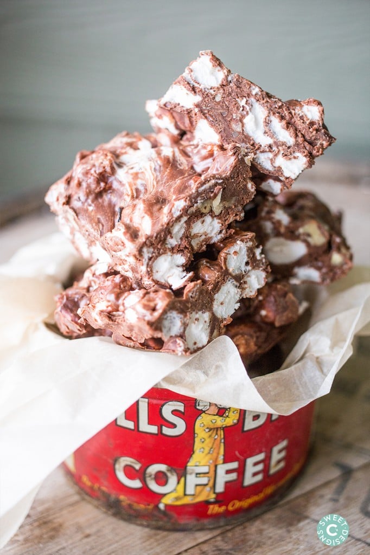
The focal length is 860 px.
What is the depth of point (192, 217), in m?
0.399
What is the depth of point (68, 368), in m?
0.426
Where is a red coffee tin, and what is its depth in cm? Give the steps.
Pixel: (191, 460)
Endpoints: (69, 470), (307, 451)
Size in the image = sqrt((307 - 69)^2 + (470 - 451)^2) = 239 px
Physical size: about 12.7 cm
Distance = focal length * physical size / size in the image = 860 * 12.7 / 239 = 45.7 cm
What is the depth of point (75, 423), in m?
0.409
